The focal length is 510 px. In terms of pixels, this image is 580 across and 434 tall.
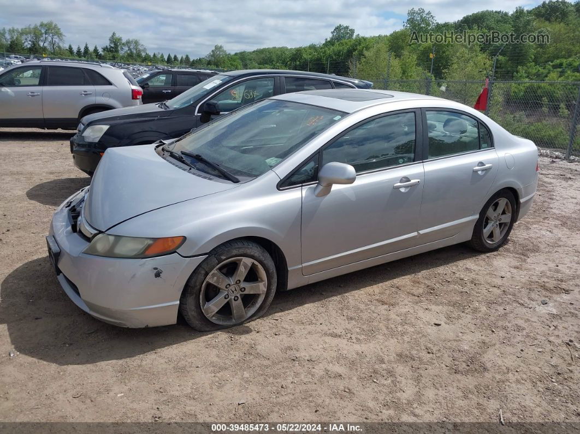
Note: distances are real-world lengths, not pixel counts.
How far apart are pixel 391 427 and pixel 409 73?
36401mm

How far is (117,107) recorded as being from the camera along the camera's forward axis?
36.7 feet

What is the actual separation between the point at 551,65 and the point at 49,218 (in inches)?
1299

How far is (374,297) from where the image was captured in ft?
13.9

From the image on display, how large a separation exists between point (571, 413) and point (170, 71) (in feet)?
47.0

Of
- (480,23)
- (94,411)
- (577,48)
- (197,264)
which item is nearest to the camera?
(94,411)

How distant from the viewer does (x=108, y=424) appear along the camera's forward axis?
2625mm

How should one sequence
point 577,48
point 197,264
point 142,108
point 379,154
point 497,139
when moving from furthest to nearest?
point 577,48 > point 142,108 > point 497,139 > point 379,154 > point 197,264

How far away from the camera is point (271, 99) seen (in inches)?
191

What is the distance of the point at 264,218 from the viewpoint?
3.51 m

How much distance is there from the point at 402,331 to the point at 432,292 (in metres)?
0.80

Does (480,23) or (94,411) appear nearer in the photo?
(94,411)

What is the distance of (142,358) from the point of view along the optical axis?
321cm

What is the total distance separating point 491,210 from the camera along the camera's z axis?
5.08m

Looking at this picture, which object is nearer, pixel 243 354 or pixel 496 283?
pixel 243 354

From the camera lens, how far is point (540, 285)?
15.1 ft

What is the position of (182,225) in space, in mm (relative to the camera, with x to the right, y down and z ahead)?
(-676, 55, 3229)

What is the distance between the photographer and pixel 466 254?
527cm

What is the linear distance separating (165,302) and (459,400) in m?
1.87

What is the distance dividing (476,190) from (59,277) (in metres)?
3.58

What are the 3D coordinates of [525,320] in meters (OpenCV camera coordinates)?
(1.82, 0.80, 3.99)

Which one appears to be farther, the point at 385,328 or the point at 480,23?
the point at 480,23

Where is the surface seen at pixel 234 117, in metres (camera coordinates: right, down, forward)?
(-0.52, -0.92, 4.75)
